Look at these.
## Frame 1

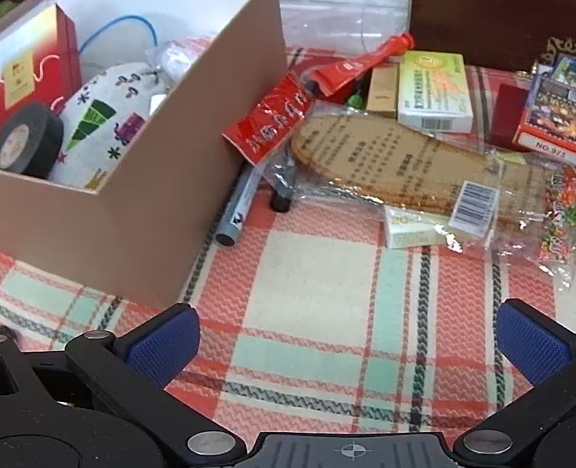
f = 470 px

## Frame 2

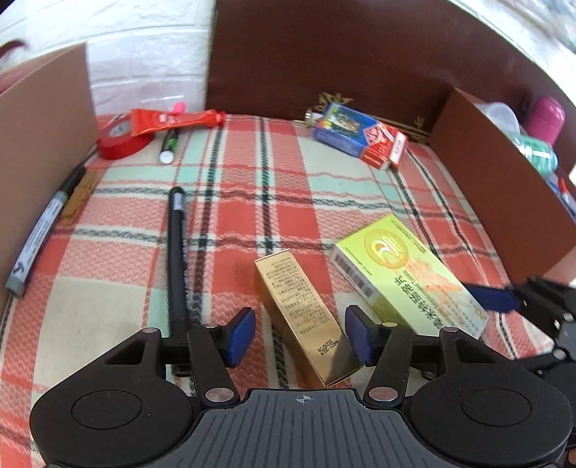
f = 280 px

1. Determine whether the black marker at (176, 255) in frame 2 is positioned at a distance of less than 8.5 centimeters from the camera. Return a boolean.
False
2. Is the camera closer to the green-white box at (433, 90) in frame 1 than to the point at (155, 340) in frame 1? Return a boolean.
False
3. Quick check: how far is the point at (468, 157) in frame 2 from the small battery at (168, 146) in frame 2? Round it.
Looks like 37 centimeters.
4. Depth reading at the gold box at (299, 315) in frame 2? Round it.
About 14 centimeters from the camera.
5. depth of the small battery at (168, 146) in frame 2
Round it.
It's roughly 24 centimeters from the lens.
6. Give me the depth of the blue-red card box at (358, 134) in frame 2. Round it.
It's about 30 centimeters away.
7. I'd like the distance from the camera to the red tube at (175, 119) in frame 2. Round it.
Looks like 27 centimeters.
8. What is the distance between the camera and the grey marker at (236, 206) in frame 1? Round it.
About 34 centimeters from the camera.
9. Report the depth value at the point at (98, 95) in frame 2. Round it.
Its depth is about 32 centimeters.
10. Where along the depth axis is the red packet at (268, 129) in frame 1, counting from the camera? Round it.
Maybe 36 centimeters.
